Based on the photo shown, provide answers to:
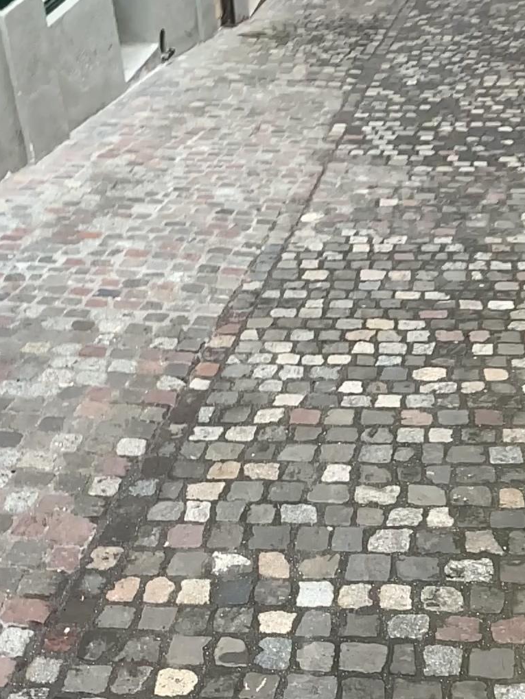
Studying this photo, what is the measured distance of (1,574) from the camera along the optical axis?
2.64m

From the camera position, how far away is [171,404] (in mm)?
3367

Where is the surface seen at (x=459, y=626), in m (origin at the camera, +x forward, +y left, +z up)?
(2.35, -0.42, -0.60)

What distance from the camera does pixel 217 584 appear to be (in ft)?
8.41

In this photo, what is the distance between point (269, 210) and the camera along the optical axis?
15.8 feet

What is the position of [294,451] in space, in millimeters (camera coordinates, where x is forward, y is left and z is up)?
(3087, -91, -287)

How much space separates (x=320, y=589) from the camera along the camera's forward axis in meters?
2.52

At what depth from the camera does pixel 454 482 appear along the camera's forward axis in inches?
113

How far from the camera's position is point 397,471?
2.95 meters

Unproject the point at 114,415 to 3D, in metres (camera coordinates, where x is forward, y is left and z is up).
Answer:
(3.31, 0.44, -0.20)

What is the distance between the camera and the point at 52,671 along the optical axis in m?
2.32

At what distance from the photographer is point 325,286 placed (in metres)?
4.13
